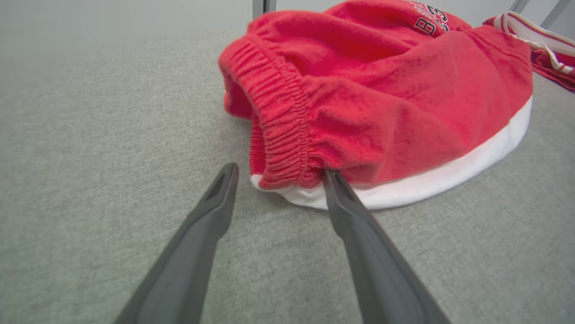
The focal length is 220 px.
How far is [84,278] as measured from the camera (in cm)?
9.4

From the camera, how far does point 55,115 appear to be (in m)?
0.159

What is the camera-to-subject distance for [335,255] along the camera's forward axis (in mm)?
113

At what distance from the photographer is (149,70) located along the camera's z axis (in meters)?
0.210

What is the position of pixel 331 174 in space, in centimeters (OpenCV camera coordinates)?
(1.9, 0.9, 9.8)

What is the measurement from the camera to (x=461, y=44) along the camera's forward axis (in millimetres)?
190

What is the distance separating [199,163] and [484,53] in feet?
0.940

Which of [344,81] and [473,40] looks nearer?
[344,81]

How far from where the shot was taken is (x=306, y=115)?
0.092 metres

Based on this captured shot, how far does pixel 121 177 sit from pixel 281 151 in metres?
0.103

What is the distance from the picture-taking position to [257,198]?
12.9cm

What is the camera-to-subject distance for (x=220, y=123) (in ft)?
0.538

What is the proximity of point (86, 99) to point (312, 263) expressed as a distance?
0.211m

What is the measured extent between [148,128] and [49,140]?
0.065m

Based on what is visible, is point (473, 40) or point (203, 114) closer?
point (203, 114)

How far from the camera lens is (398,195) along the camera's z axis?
0.441ft

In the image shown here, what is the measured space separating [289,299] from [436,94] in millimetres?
161

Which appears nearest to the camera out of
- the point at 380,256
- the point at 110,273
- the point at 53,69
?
the point at 380,256

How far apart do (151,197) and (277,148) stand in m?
0.082

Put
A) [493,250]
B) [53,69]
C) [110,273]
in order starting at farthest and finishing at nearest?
[53,69]
[493,250]
[110,273]

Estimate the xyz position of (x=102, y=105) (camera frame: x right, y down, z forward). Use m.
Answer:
(-0.145, -0.037, 0.168)

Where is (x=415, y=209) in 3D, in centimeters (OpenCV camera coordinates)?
(7.9, 3.4, 13.5)

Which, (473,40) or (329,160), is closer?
(329,160)
